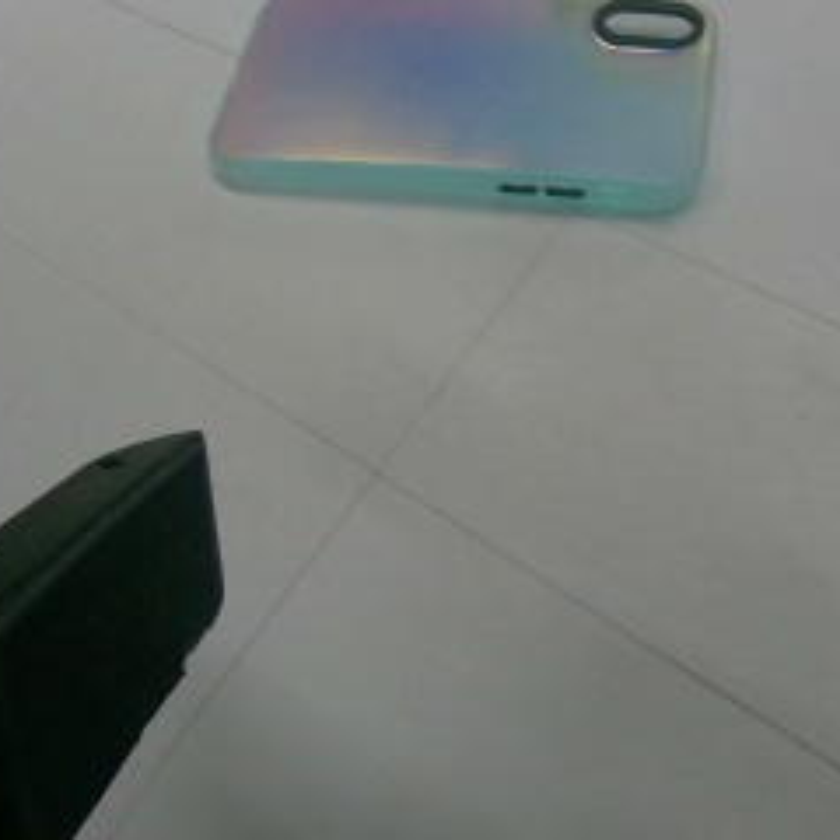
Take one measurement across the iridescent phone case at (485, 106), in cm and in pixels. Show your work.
Actual size ≈ 14.6 cm
Opposite edges: (225, 106), (708, 106)
Size in pixels = 708 − 225 = 483 px
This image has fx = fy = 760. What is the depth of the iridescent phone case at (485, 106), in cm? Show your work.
Distance = focal length × actual size ÷ size in pixels = 760 × 14.6 ÷ 483 = 23.0 cm
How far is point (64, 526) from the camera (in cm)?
6.9
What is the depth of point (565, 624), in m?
0.170
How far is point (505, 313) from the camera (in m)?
0.204
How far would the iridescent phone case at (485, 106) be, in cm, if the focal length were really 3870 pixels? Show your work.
Distance = focal length × actual size ÷ size in pixels = 3870 × 14.6 ÷ 483 = 117.0 cm
